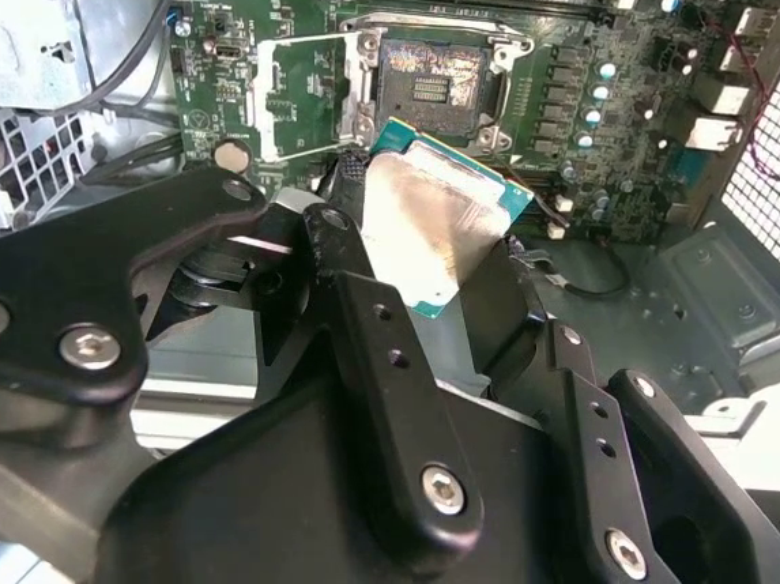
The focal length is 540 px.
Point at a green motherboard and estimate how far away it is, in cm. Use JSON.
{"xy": [549, 53], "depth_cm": 28.7}
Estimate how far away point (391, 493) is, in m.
0.061
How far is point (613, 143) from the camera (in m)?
0.316
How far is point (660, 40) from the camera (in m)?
0.280
